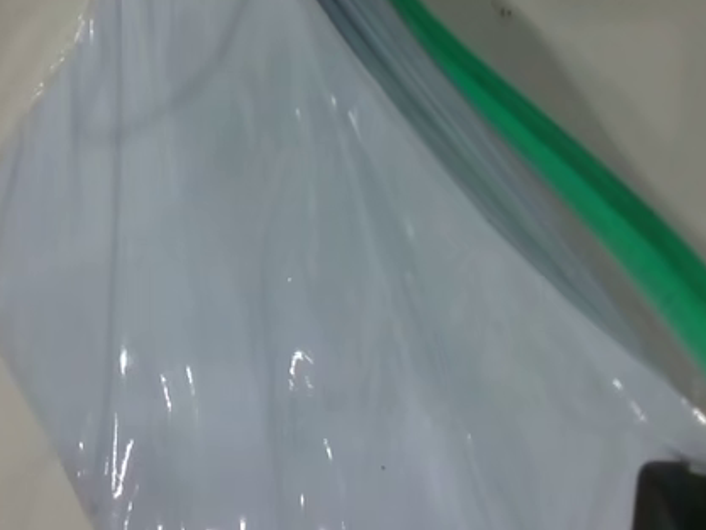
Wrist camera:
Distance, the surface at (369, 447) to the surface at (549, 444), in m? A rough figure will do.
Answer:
0.04
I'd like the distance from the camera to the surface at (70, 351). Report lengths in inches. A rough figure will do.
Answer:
12
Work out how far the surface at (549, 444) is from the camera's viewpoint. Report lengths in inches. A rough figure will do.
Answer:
9
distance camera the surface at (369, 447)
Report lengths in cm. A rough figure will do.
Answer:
25
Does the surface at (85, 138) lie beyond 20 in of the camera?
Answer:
No
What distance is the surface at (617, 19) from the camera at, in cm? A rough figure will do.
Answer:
28
